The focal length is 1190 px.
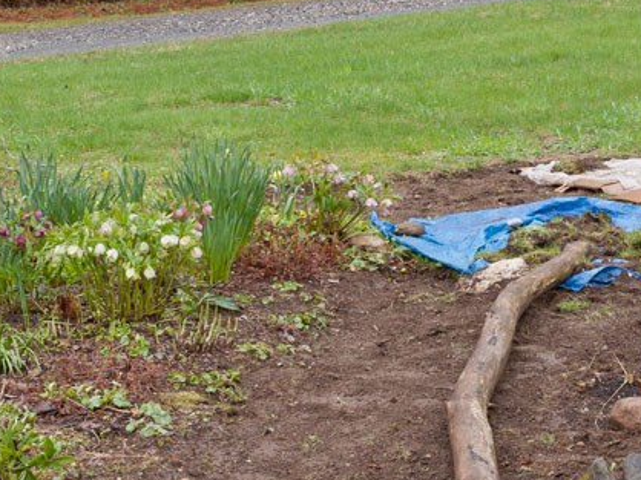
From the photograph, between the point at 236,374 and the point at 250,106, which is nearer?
the point at 236,374

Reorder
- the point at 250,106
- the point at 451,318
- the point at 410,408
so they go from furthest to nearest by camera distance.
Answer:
the point at 250,106 → the point at 451,318 → the point at 410,408

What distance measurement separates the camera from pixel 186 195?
5.65m

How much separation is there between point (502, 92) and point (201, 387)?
7.39 metres

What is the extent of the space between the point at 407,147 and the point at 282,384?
4.69 m

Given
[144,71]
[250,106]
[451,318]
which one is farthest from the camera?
[144,71]

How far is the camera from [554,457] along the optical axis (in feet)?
12.8

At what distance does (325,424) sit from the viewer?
4.25 m

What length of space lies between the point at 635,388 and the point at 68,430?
203 cm

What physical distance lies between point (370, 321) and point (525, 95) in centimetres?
616

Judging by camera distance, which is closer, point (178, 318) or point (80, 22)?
point (178, 318)

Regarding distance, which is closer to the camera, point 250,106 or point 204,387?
point 204,387

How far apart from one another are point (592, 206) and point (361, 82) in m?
5.53

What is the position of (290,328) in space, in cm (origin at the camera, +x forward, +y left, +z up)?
(518, 13, -39)

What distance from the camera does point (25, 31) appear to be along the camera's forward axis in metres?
18.2

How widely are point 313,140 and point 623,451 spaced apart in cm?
567

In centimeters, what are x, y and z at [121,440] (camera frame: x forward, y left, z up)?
(404, 68, -69)

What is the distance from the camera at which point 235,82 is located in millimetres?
12200

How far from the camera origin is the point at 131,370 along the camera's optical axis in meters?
4.50

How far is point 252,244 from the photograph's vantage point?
5.88 metres

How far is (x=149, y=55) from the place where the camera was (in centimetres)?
1450

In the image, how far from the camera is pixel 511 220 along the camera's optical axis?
6657mm

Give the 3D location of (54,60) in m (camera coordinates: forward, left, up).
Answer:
(14.45, 3.24, 2.19)
